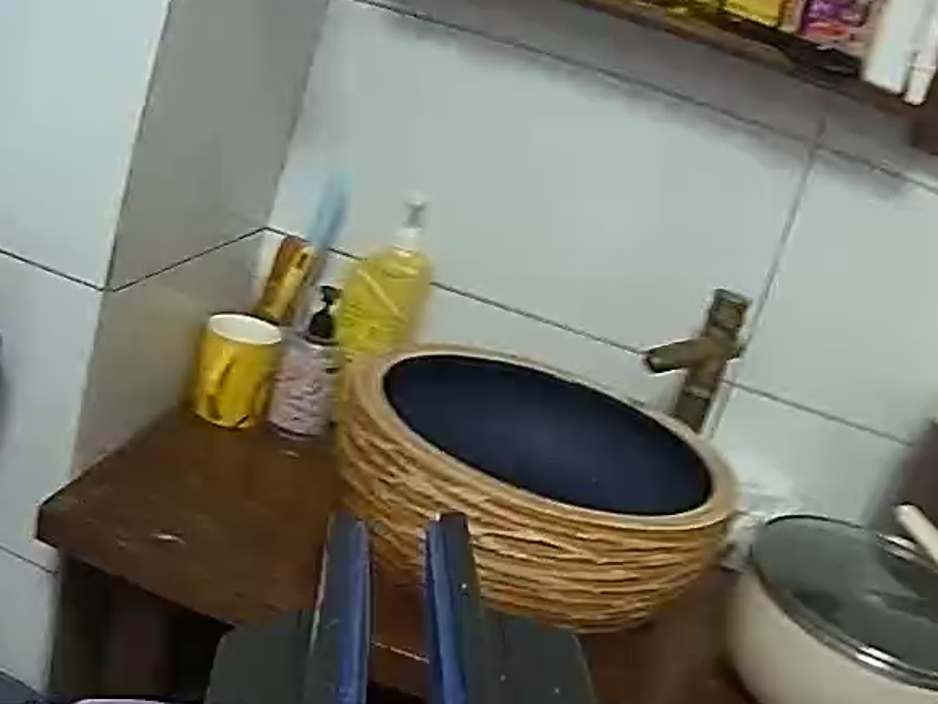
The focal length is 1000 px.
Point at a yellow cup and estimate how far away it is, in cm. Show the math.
Position in the image: (233, 365)
Edges: (222, 425), (247, 316)
Apparent span = sqrt((247 - 222)**2 + (425 - 316)**2) = 112 px
Real span ~ 12.3 cm
Distance = focal length * real span / apparent span = 1000 * 12.3 / 112 = 109.8 cm
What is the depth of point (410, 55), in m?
1.15
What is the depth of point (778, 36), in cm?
96.8
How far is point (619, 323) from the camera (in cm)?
115.3
